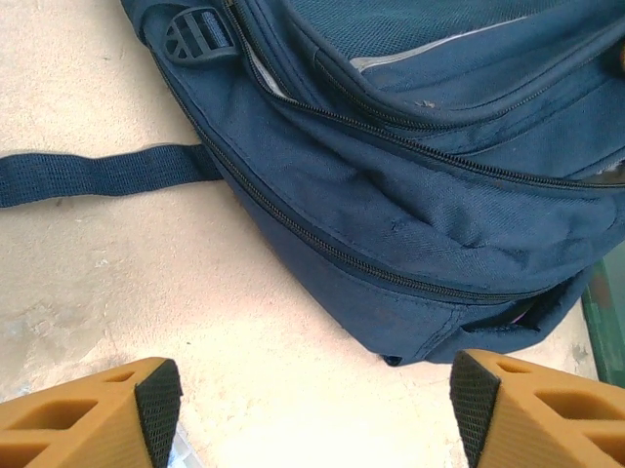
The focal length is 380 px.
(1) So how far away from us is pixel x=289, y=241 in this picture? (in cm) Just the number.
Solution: 19.5
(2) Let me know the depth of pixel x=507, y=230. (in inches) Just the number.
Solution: 6.5
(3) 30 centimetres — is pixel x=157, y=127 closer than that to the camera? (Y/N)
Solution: Y
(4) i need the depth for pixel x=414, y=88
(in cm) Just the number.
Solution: 18.6
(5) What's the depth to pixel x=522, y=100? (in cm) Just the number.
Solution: 17.0
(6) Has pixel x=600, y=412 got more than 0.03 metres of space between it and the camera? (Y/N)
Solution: Y
